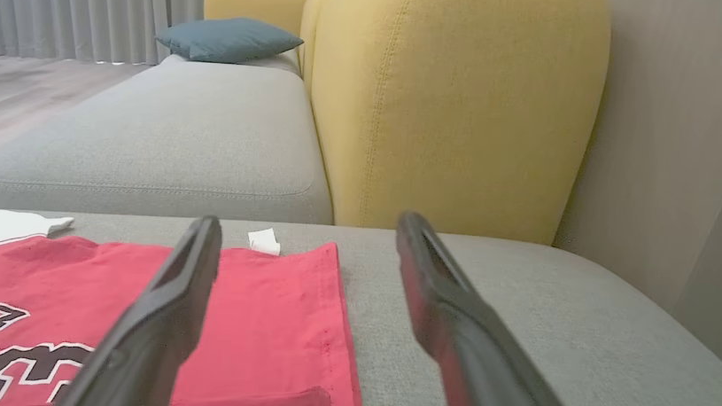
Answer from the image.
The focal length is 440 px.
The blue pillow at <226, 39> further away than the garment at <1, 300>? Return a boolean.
True

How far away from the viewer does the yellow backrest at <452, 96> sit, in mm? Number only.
534

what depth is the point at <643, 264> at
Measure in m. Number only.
0.540

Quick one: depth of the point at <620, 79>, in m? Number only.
0.584

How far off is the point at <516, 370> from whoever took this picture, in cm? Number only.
7.3

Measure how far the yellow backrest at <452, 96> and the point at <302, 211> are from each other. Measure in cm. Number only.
26.7

